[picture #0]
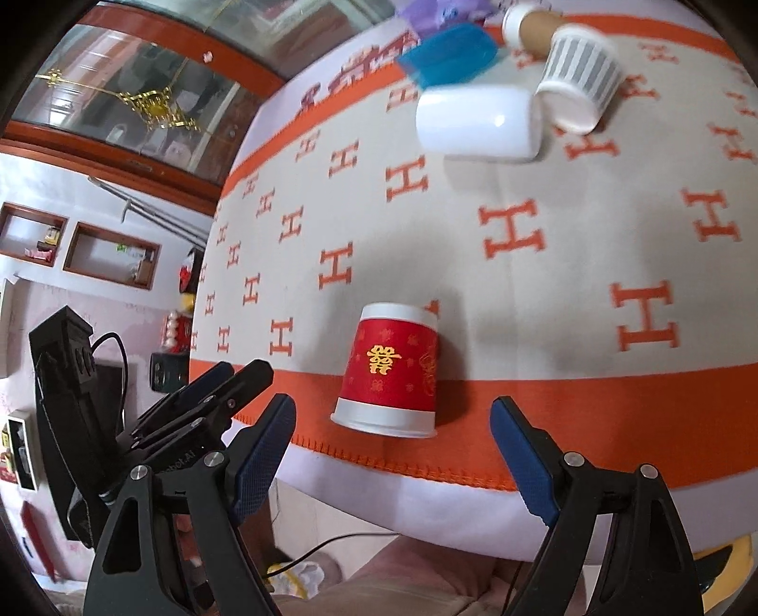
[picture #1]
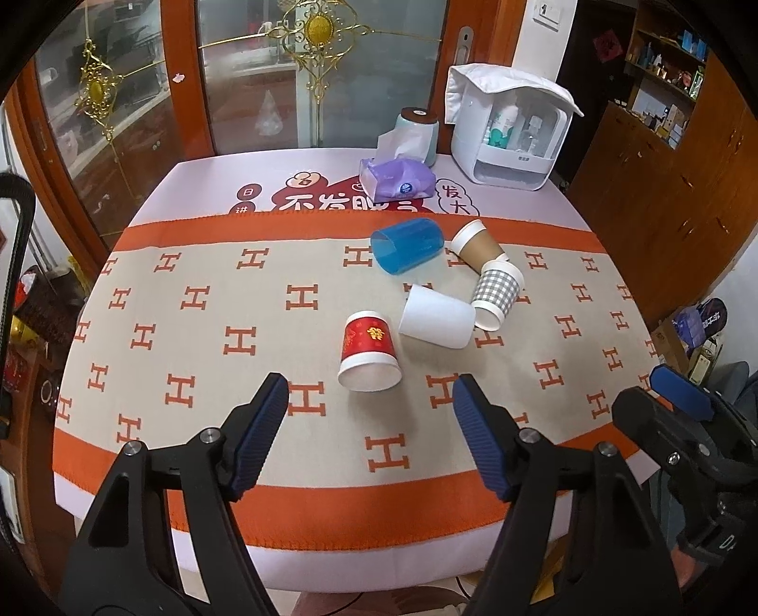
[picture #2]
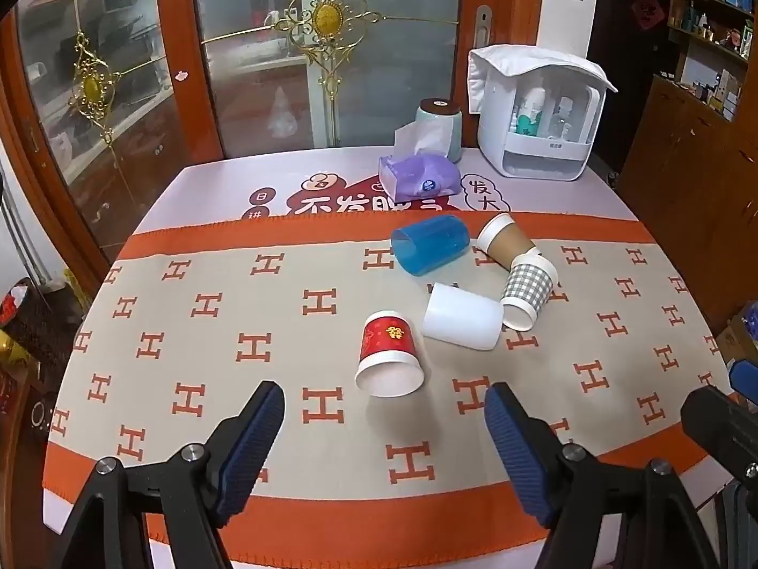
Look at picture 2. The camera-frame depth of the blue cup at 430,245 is 463 millimetres.
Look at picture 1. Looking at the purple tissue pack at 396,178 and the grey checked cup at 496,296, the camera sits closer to the grey checked cup.
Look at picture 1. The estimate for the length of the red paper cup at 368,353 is 99 millimetres.
